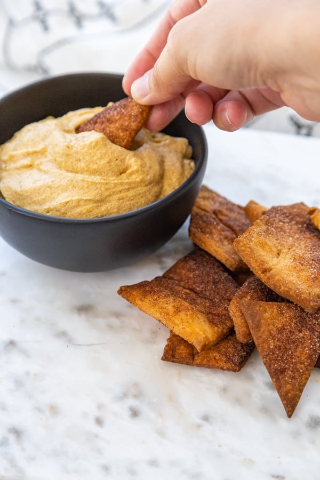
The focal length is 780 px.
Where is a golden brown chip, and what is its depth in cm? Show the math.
Position in the image: (188, 298)
Edge pixels: (120, 287), (228, 307)
Size in pixels = √((228 − 120)² + (307 − 287)²) = 110 px
Physical size ≈ 5.3 cm
Depth = focal length × physical size ÷ size in pixels = 780 × 5.3 ÷ 110 = 37.6 cm
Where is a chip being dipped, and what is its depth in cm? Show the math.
Position in the image: (118, 121)
Edge pixels: (76, 132), (149, 113)
Size in pixels = √((149 − 76)² + (132 − 113)²) = 75 px
Physical size ≈ 3.8 cm
Depth = focal length × physical size ÷ size in pixels = 780 × 3.8 ÷ 75 = 39.5 cm
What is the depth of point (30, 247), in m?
0.38
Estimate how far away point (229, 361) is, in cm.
36.0
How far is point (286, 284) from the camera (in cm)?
35.6
